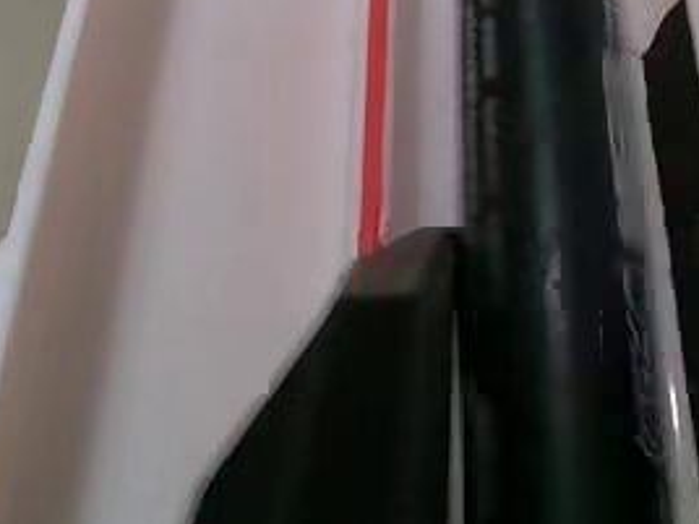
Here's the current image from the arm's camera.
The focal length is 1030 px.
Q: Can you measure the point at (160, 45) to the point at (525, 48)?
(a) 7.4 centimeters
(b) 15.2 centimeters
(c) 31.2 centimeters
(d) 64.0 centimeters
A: a
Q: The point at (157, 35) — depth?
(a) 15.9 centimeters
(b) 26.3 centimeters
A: a
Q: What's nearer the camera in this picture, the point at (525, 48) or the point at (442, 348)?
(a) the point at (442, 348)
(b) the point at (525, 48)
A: a
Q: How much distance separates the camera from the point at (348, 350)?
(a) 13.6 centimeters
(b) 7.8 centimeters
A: b
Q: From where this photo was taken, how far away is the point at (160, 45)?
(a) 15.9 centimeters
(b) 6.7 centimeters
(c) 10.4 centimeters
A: a
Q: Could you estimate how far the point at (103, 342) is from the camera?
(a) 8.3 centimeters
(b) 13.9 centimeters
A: b
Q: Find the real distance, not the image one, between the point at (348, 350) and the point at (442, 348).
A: 0.7 centimeters
